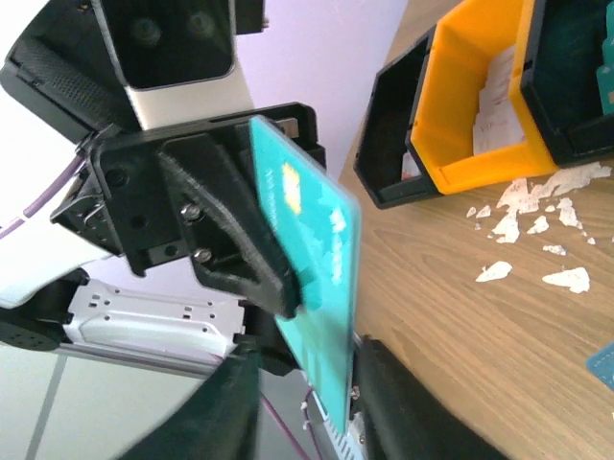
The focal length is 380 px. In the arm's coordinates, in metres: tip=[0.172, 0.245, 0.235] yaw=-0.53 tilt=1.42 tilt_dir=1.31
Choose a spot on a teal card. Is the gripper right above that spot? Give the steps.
Teal card: at (312, 216)
Where the gripper would land: (334, 366)
Gap right in the picture: about 0.029 m (measured parallel to the ground, though from here the point appears left of the landing spot)
Gap up in the picture: about 0.018 m
Picture right, in the arm's axes = (cos(yaw), sin(yaw)) = (cos(-0.53), sin(-0.53)) = (0.863, -0.506)
Picture up, in the arm's axes = (-sin(yaw), cos(yaw)) = (0.506, 0.863)
Move = gap right * picture right + gap up * picture up = 0.029 * (0.863, -0.506) + 0.018 * (0.506, 0.863) = (0.034, 0.001) m
New position = tip + move = (0.172, 0.245) + (0.034, 0.001) = (0.206, 0.246) m
Length of the move = sqrt(0.034^2 + 0.001^2) = 0.034 m
Lined up (within 0.02 m)? 0.034 >= 0.02, so no
